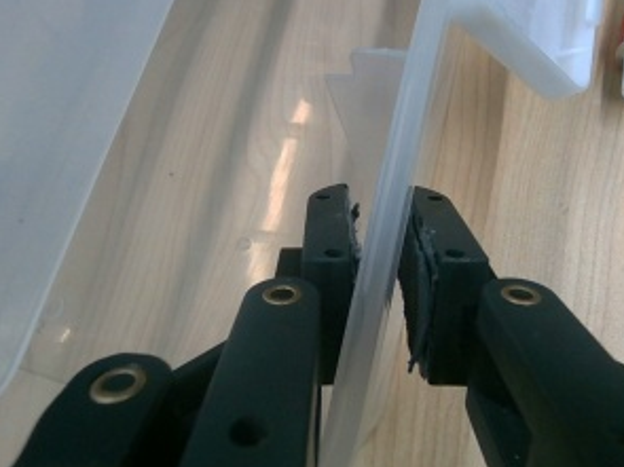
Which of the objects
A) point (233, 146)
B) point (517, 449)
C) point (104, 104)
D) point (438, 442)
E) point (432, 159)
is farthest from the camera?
point (104, 104)

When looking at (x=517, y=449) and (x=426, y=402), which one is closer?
(x=517, y=449)

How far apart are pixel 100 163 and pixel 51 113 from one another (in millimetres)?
43

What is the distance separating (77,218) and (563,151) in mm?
213

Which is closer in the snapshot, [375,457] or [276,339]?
[276,339]

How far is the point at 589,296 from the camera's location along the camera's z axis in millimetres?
154

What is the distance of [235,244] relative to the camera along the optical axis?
0.193 meters

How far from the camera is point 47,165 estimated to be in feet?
0.756

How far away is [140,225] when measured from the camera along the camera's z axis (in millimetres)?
207

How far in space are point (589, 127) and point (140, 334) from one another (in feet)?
0.648

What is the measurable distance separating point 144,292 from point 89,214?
0.050 metres

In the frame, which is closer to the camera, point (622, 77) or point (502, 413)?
point (502, 413)

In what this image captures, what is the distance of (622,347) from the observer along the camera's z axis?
14.6cm

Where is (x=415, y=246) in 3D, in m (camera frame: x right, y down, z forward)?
(0.021, 0.003, 0.090)

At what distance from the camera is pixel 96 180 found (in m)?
0.222

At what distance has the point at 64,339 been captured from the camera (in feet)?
0.655

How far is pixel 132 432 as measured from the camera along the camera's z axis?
5.4 centimetres

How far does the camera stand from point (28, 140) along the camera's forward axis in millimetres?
237

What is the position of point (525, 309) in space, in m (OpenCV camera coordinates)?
(0.033, 0.012, 0.068)

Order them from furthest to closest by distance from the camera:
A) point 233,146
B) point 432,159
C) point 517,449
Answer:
point 233,146, point 432,159, point 517,449

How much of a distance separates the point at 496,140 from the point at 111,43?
0.652ft

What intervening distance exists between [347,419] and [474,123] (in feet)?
0.466

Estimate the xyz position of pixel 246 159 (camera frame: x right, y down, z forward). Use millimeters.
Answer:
(-29, -33, 205)
